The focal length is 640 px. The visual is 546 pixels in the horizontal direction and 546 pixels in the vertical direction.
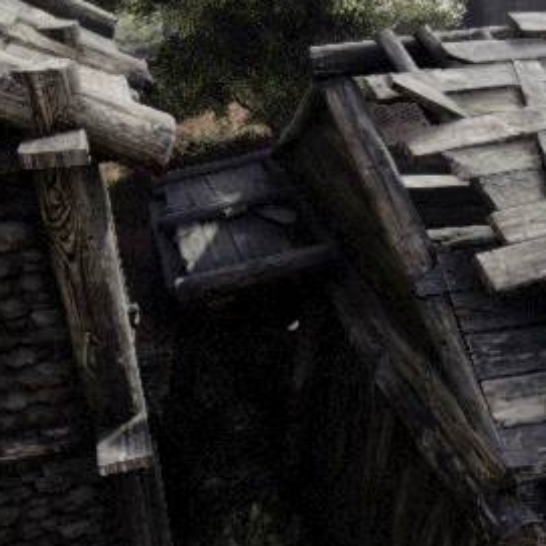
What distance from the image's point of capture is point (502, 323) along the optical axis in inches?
251

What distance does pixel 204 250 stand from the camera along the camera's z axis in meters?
10.1

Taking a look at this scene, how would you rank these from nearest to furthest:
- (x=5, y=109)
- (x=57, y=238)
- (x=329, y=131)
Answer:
(x=5, y=109) < (x=57, y=238) < (x=329, y=131)

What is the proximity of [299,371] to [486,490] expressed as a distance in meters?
4.61

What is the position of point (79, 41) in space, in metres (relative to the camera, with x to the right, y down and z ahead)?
(-2.25, -2.71, 7.31)

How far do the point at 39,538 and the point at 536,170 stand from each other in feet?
21.3

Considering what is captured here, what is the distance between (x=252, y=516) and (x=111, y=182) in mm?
11023

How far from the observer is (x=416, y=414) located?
22.4ft

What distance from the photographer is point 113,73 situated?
7.12m

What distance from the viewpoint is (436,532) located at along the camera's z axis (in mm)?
6666

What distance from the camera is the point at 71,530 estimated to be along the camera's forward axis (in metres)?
6.97

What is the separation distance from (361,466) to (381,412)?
1097 millimetres

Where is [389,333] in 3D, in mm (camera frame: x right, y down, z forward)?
(1354, 671, 7540)

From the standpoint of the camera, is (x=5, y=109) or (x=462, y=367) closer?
(x=5, y=109)

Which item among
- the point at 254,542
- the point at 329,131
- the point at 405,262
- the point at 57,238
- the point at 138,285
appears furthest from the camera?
the point at 138,285

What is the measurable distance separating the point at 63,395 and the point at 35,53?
10.9ft

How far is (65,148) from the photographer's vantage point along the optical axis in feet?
15.7

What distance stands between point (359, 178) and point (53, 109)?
146 inches

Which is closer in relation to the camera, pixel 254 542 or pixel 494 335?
pixel 494 335

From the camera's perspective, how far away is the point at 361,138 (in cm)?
754

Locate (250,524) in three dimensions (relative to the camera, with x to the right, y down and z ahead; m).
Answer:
(-0.36, 4.06, 10.93)

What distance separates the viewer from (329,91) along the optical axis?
26.1ft

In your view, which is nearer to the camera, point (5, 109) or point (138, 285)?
point (5, 109)
